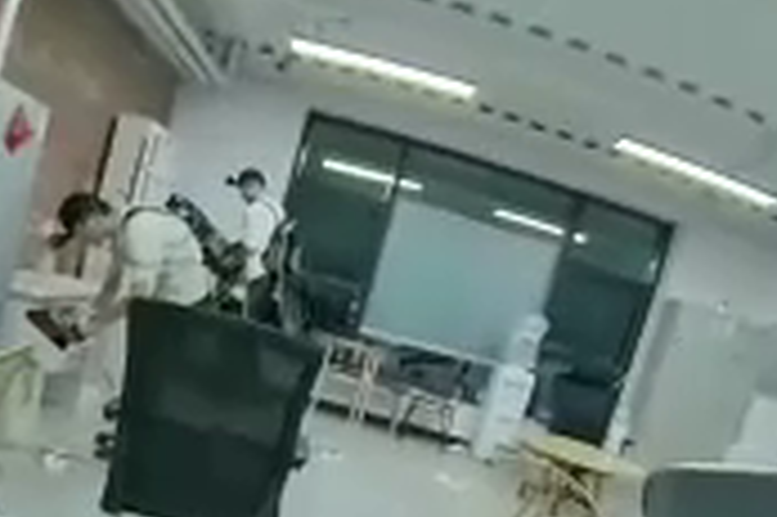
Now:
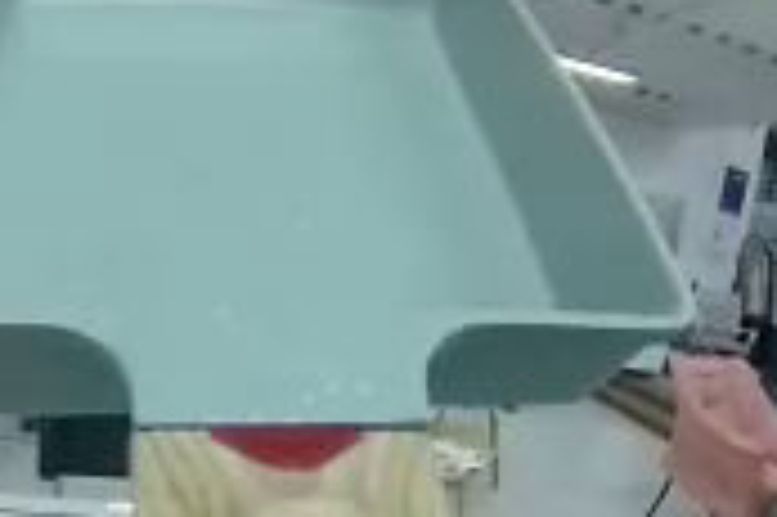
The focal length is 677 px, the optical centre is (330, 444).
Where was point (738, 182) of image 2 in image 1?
out of view
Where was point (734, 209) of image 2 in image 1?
out of view
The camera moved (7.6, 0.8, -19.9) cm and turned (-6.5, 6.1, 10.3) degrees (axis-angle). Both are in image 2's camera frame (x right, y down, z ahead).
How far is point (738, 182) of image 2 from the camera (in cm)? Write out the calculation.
Match in image 1: out of view, so can't triangulate
Depth by eye ~ 550.4 cm
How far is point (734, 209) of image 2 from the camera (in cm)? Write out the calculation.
Match in image 1: out of view, so can't triangulate
Depth by eye ~ 557.7 cm
